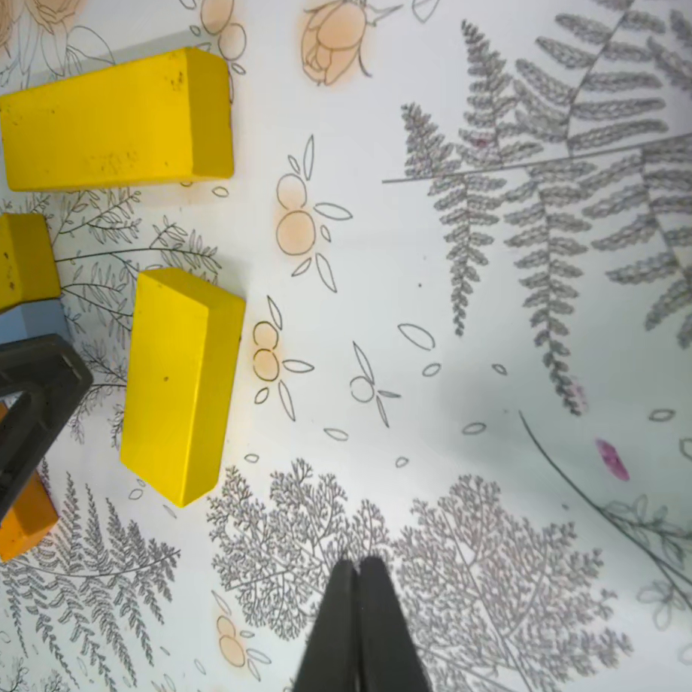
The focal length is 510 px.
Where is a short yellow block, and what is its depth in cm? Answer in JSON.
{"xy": [186, 314], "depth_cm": 13.8}
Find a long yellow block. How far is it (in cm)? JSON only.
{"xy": [130, 122], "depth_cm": 13.8}
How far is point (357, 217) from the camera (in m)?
0.12
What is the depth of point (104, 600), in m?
0.20
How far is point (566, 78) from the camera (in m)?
0.10
